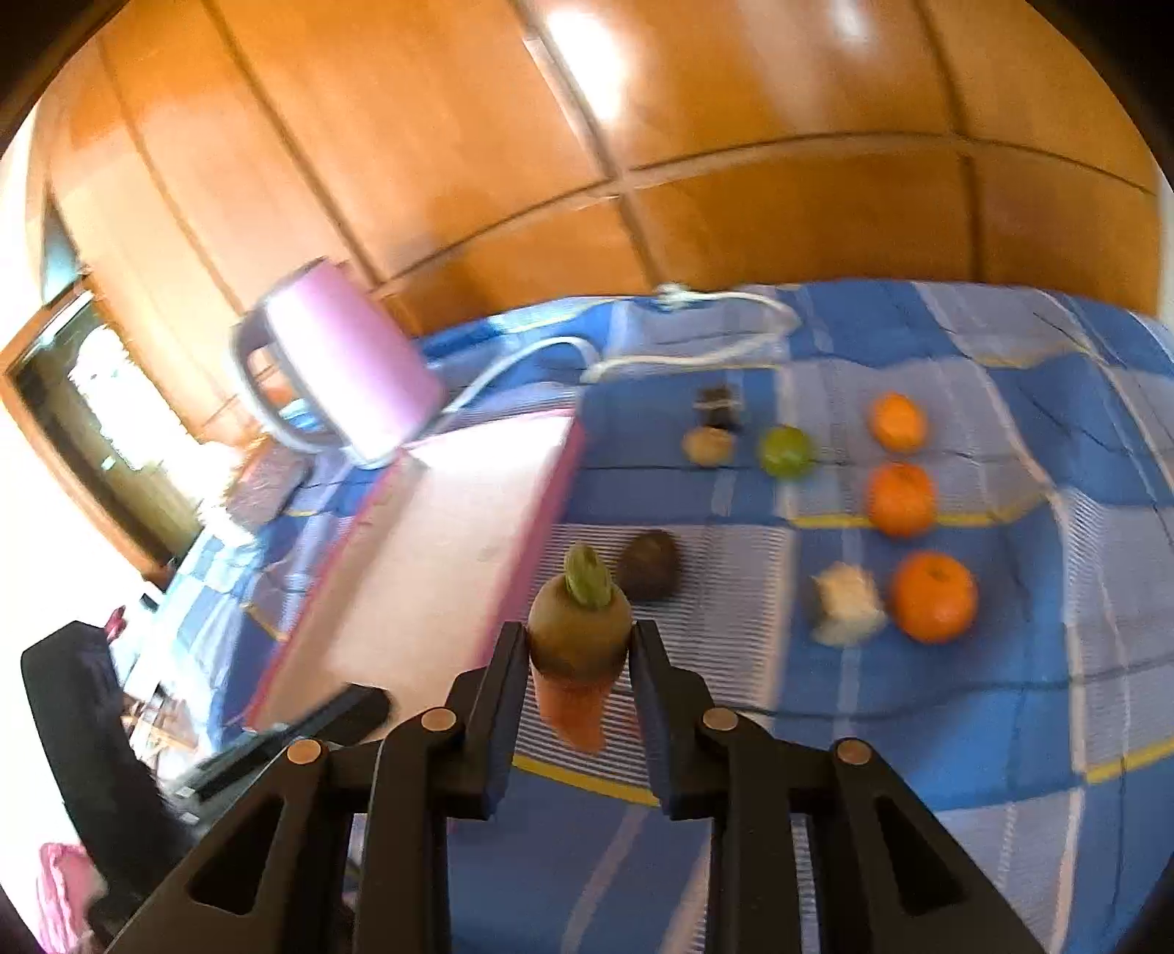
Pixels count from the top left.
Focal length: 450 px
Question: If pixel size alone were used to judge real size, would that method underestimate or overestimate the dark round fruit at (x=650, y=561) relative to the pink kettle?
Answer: overestimate

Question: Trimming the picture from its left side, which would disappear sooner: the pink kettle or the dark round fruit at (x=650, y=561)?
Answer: the pink kettle

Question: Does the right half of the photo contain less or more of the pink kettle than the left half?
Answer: less

